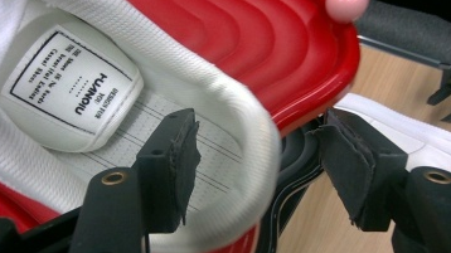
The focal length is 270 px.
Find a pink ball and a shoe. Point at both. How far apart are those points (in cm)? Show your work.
Pink ball: at (345, 5), depth ~ 20.3 cm
Shoe: at (436, 149), depth ~ 39.2 cm
Gap in the image plane ~ 23.6 cm
Depth gap = 39.2 - 20.3 = 18.9 cm
Straight-line distance = sqrt(gap in the image plane**2 + depth gap**2) = sqrt(23.6**2 + 18.9**2) = 30.2 cm
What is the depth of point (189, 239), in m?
0.121
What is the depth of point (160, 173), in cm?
7.8
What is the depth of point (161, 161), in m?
0.077
